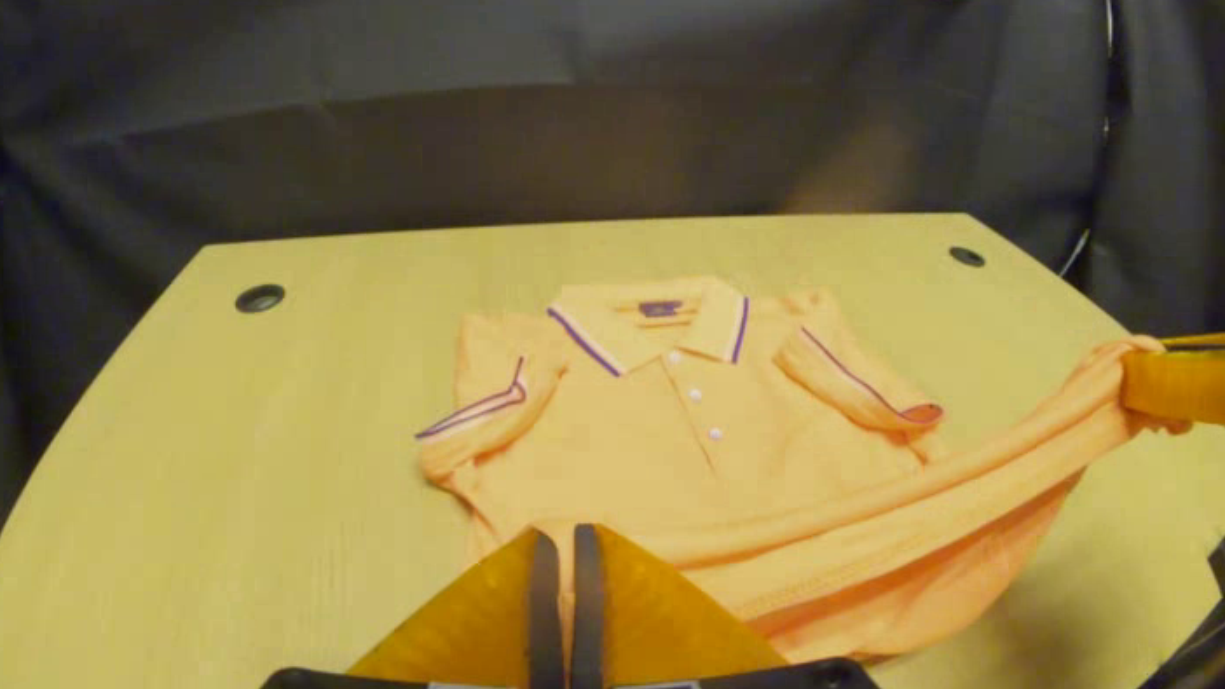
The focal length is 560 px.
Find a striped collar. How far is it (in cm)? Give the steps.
Position in the image: (611, 316)
Edges: (569, 332), (745, 318)
Span in the image = √((745 - 569)² + (332 - 318)²) = 177 px
Real span ≈ 16.0 cm
Depth = focal length · real span / span in the image = 560 · 16.0 / 177 = 50.6 cm
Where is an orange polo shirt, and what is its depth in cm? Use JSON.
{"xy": [681, 412], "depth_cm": 39.3}
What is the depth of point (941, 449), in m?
0.33
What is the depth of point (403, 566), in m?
0.28
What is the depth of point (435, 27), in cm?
58.1
